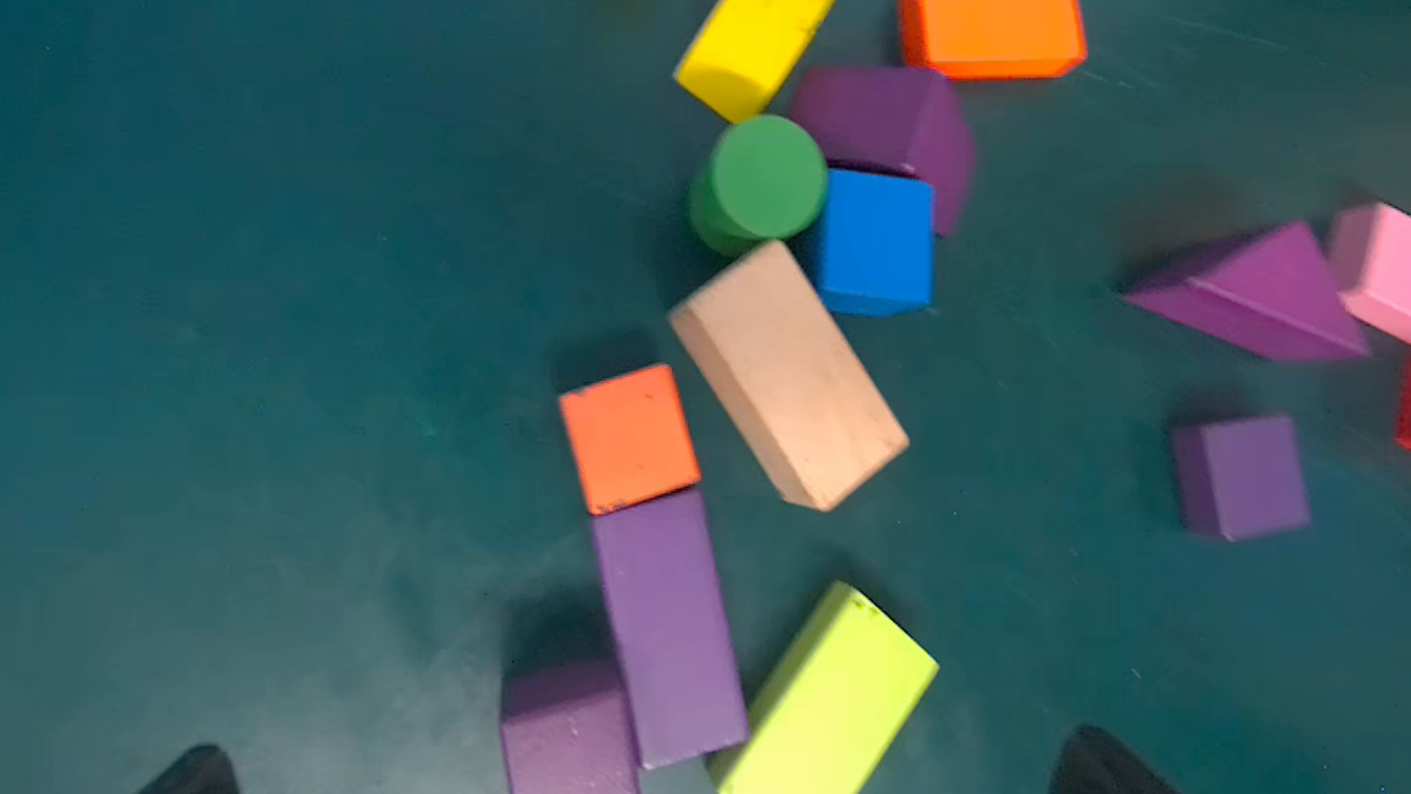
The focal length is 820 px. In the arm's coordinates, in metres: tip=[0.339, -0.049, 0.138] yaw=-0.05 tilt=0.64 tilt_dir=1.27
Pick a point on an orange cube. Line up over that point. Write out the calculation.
Orange cube: pixel (630, 437)
Where the gripper would land: (553, 574)
Gap right in the image ≈ 0.018 m
Gap up in the image ≈ 0.033 m
Image right, in the arm's axes = (cos(yaw), sin(yaw)) = (cos(-0.05), sin(-0.05)) = (0.999, -0.050)
Image up, in the arm's axes = (-sin(yaw), cos(yaw)) = (0.050, 0.999)
Move = gap right × image right + gap up × image up = 0.018 × (0.999, -0.050) + 0.033 × (0.050, 0.999) = (0.020, 0.032) m
New position = tip + move = (0.339, -0.049) + (0.020, 0.032) = (0.359, -0.017) m
Distance to move = √(0.020² + 0.032²) = 0.038 m
Lined up to begin with (within 0.02 m)? 0.038 ≥ 0.02, so no
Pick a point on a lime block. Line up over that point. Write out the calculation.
Lime block: pixel (827, 722)
Where the gripper would land: (553, 574)
Gap right in the image ≈ 0.069 m
Gap up in the image ≈ -0.034 m
Image right, in the arm's axes = (cos(yaw), sin(yaw)) = (cos(-0.05), sin(-0.05)) = (0.999, -0.050)
Image up, in the arm's axes = (-sin(yaw), cos(yaw)) = (0.050, 0.999)
Move = gap right × image right + gap up × image up = 0.069 × (0.999, -0.050) + (-0.034) × (0.050, 0.999) = (0.067, -0.037) m
New position = tip + move = (0.339, -0.049) + (0.067, -0.037) = (0.406, -0.086) m
Distance to move = √(0.067² + (-0.037)²) = 0.077 m
Lined up to begin with (within 0.02 m)? 0.077 ≥ 0.02, so no
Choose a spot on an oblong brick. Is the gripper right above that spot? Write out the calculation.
Oblong brick: pixel (670, 624)
Where the gripper would land: (553, 574)
Gap right in the image ≈ 0.029 m
Gap up in the image ≈ -0.010 m
Image right, in the arm's axes = (cos(yaw), sin(yaw)) = (cos(-0.05), sin(-0.05)) = (0.999, -0.050)
Image up, in the arm's axes = (-sin(yaw), cos(yaw)) = (0.050, 0.999)
Move = gap right × image right + gap up × image up = 0.029 × (0.999, -0.050) + (-0.010) × (0.050, 0.999) = (0.028, -0.011) m
New position = tip + move = (0.339, -0.049) + (0.028, -0.011) = (0.367, -0.060) m
Distance to move = √(0.028² + (-0.011)²) = 0.030 m
Lined up (within 0.02 m)? 0.030 ≥ 0.02, so no
